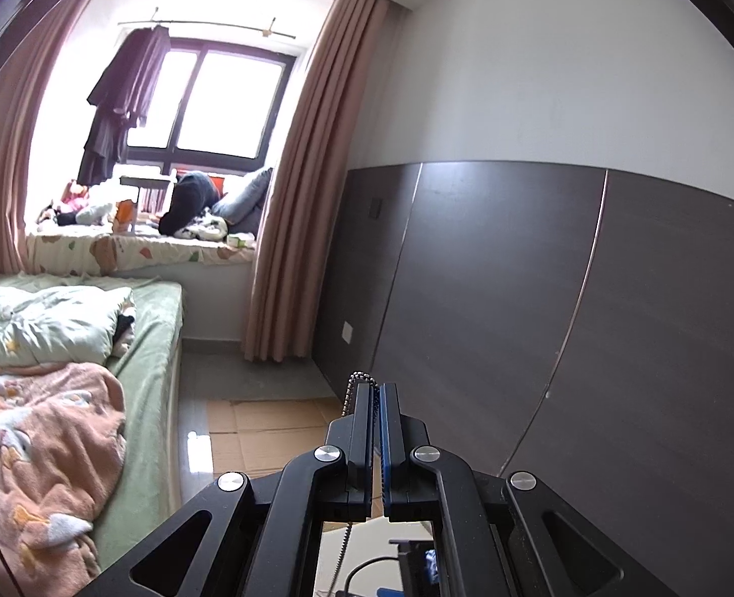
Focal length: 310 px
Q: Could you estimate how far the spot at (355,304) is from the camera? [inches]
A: 58.5 inches
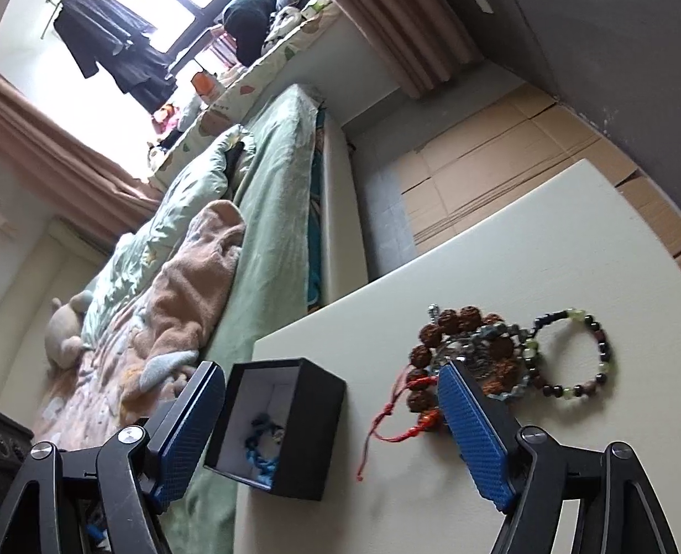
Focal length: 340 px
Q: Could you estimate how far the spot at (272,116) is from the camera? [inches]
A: 47.6 inches
